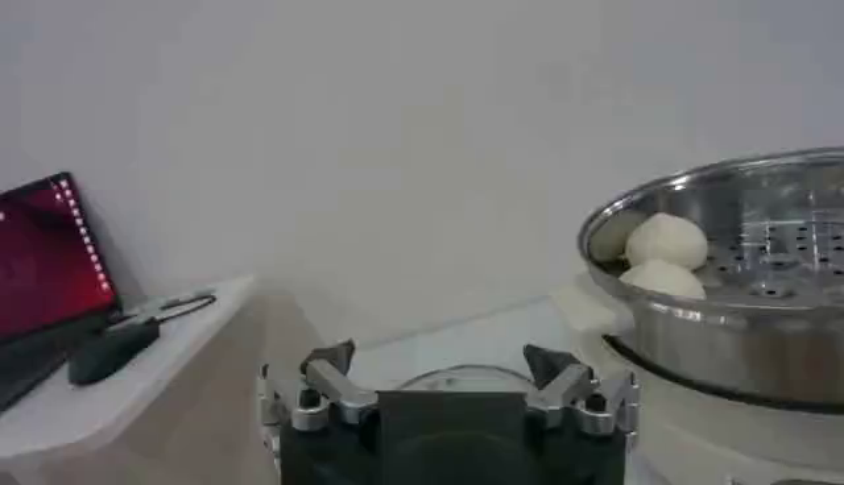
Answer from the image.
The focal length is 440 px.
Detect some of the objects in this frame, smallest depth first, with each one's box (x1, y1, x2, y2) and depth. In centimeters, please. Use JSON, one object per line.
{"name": "metal steamer pot", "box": [579, 148, 844, 413], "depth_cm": 25.3}
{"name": "white steamed bun", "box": [620, 260, 706, 299], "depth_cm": 37.1}
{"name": "white steamed bun", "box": [625, 212, 708, 270], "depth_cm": 43.2}
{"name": "black computer mouse", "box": [69, 324, 160, 386], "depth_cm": 52.6}
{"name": "clear glass lid", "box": [398, 365, 534, 393], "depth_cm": 64.2}
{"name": "black laptop", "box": [0, 173, 121, 411], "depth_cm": 76.1}

